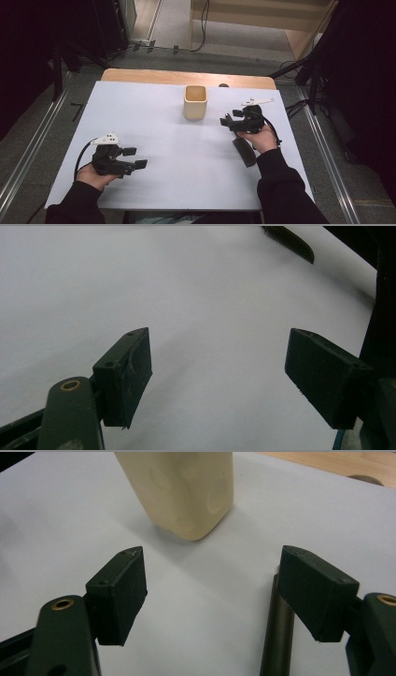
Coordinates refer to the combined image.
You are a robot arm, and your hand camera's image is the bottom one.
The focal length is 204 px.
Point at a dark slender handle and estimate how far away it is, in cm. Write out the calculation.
Position in the image: (277, 639)
Endpoints: (267, 624), (292, 627)
Span in pixels = √((292 - 267)² + (627 - 624)²) = 25 px
Real span ≈ 1.8 cm
Depth = focal length · real span / span in pixels = 204 · 1.8 / 25 = 14.7 cm
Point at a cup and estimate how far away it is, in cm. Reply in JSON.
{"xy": [184, 491], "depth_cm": 16.2}
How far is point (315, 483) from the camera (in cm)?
24.1
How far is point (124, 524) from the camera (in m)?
0.259
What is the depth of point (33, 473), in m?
0.380
